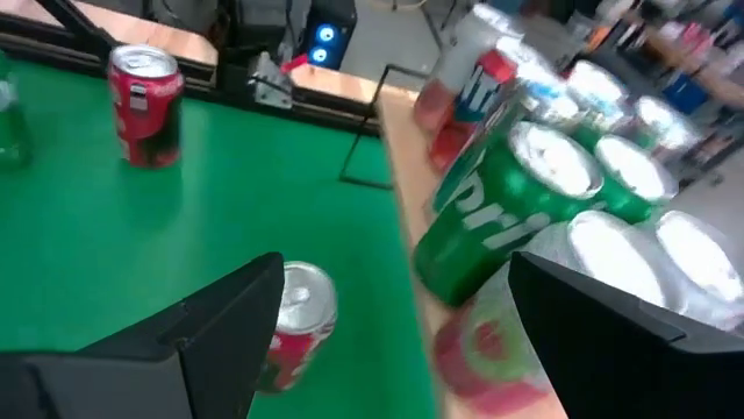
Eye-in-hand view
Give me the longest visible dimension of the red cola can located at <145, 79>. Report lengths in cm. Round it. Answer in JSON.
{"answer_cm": 13}

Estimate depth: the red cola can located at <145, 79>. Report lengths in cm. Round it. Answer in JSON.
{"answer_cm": 35}

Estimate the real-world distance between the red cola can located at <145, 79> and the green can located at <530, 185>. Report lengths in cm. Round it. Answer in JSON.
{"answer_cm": 35}

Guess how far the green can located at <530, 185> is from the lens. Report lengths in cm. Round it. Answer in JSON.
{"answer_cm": 19}

